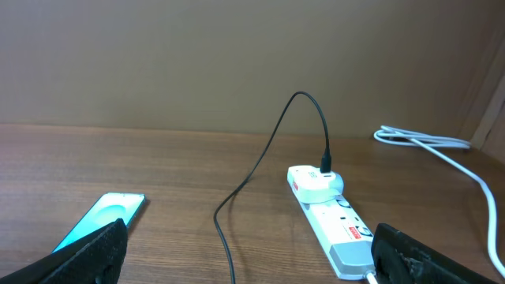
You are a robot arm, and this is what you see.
> Should the jaws be shifted right to match up with the phone? Format: JSON
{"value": false}
> how much further forward from the fingertips to the phone
(in inches) Format: JSON
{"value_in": 8.8}
